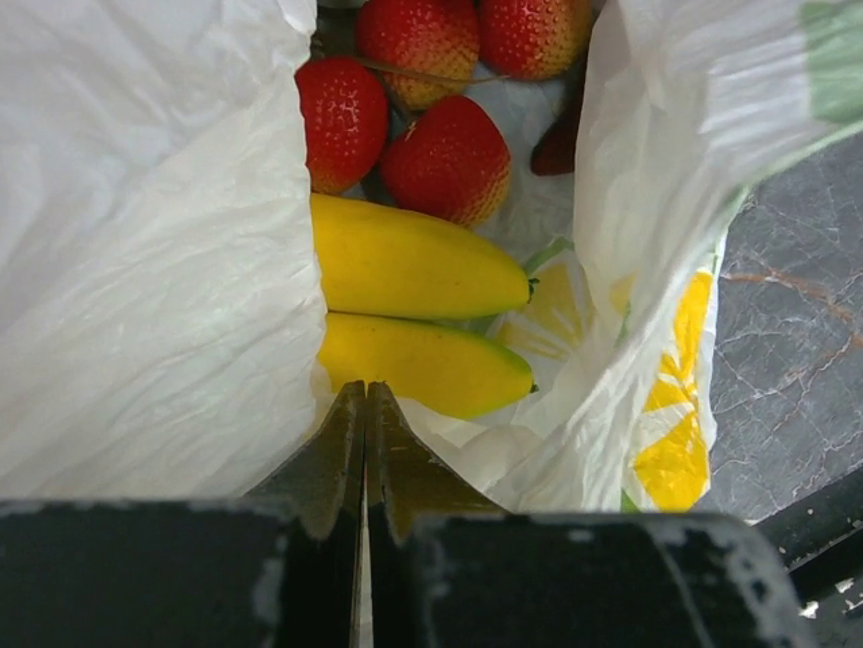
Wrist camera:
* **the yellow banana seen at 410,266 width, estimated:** 3 cm.
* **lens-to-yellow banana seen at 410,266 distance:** 16 cm.
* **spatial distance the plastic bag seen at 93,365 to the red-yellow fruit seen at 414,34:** 13 cm.
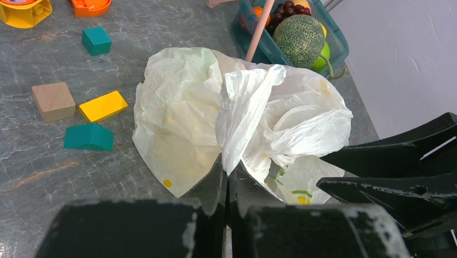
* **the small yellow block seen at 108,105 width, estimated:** 3 cm.
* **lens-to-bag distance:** 29 cm.
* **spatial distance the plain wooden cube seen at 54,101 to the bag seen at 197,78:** 16 cm.
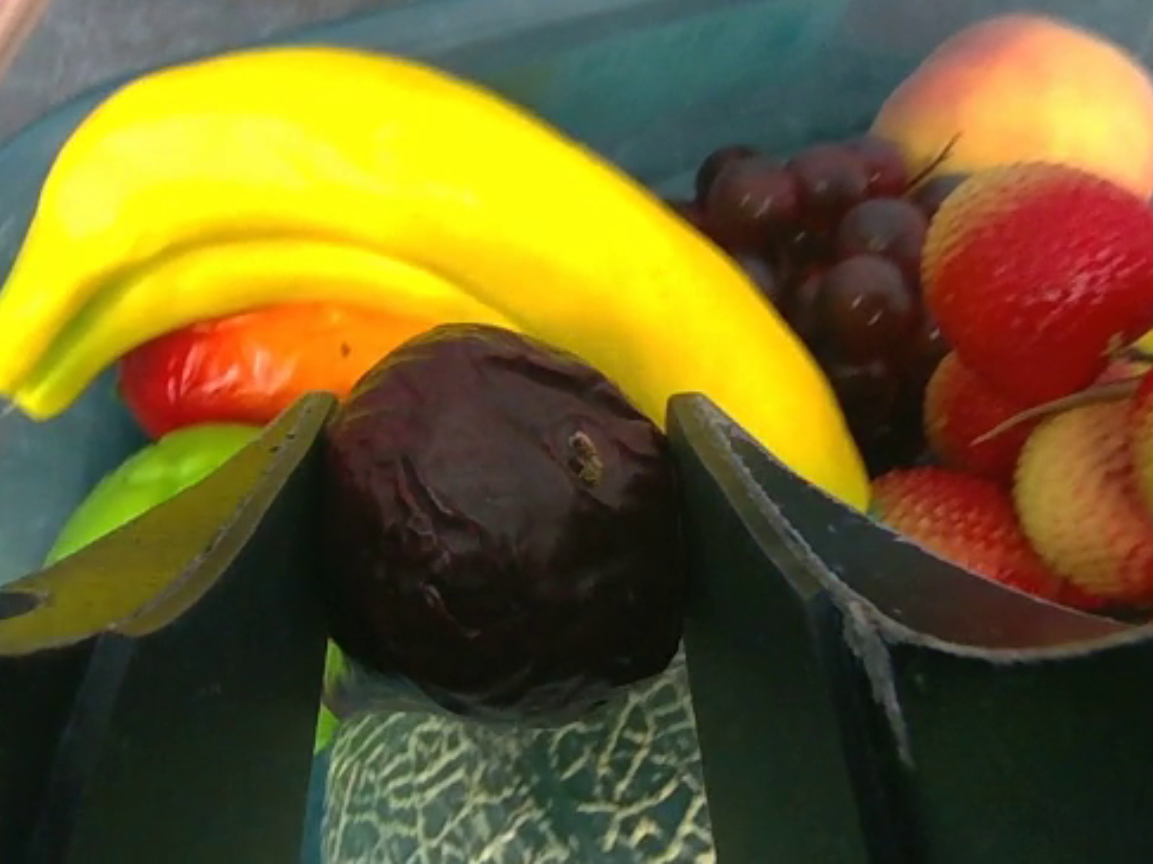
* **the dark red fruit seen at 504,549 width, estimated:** 3 cm.
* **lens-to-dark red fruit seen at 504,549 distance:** 11 cm.
